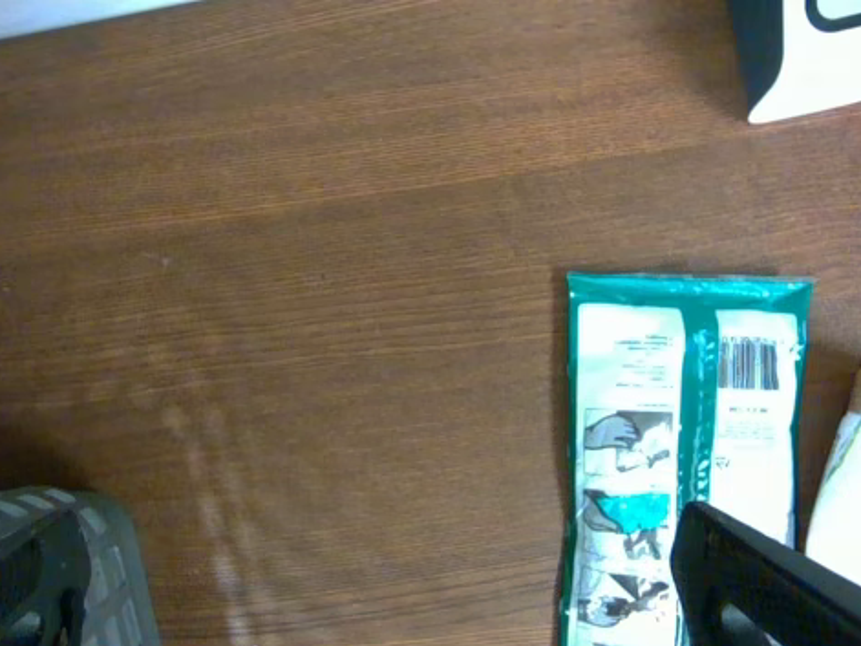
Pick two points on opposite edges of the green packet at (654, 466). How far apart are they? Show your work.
Real span ≈ 13.3 cm
Opposite edges: (566, 464), (798, 471)
Span in pixels = √((798 − 566)² + (471 − 464)²) = 232 px
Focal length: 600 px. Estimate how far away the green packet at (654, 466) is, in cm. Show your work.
Depth = focal length × real span / span in pixels = 600 × 13.3 / 232 = 34.4 cm
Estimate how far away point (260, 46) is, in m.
0.39
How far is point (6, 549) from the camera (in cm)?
7.6
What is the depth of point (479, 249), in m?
0.38
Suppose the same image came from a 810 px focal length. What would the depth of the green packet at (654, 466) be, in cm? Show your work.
Depth = focal length × real span / span in pixels = 810 × 13.3 / 232 = 46.4 cm
